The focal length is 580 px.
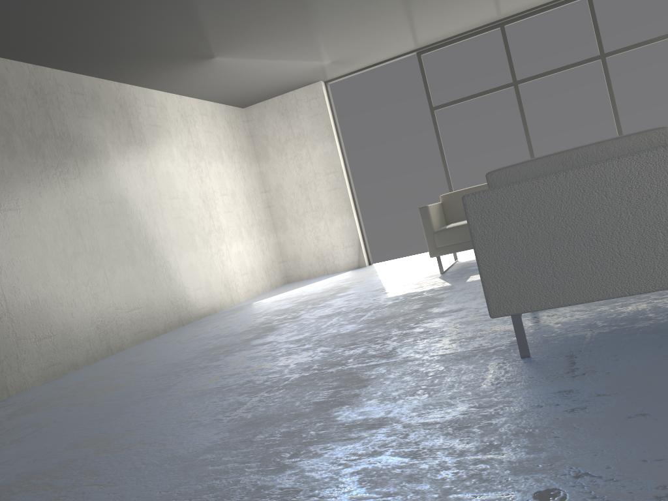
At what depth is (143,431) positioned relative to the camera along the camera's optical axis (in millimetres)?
2252

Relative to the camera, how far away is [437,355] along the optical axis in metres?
2.30

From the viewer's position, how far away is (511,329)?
7.98 ft

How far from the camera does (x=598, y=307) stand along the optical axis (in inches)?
95.7

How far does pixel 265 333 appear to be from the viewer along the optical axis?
158 inches

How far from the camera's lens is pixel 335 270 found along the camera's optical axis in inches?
307

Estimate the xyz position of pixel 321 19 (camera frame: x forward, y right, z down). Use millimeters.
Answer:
(5376, -112, -2143)

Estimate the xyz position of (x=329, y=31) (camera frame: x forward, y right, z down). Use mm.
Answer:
(5744, -49, -2173)

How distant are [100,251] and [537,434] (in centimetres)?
445

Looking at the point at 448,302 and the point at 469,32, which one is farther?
the point at 469,32

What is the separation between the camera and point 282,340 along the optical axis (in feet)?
11.6

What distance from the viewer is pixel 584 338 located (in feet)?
6.68

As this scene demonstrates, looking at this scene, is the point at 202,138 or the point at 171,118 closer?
the point at 171,118

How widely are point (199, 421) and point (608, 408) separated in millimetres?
1444

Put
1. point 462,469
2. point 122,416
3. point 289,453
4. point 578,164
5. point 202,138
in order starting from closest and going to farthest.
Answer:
point 462,469, point 289,453, point 578,164, point 122,416, point 202,138

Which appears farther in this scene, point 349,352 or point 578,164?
point 349,352

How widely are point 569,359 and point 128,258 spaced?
436 cm

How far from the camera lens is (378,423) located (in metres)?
1.71

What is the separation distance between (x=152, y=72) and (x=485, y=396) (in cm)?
504

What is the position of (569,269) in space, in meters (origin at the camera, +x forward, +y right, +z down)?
(1.88, 0.77, 0.06)

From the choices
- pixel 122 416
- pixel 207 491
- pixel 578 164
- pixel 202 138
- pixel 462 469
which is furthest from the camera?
pixel 202 138

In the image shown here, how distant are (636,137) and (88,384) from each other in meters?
3.36

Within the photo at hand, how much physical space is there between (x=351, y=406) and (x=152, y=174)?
4584 millimetres
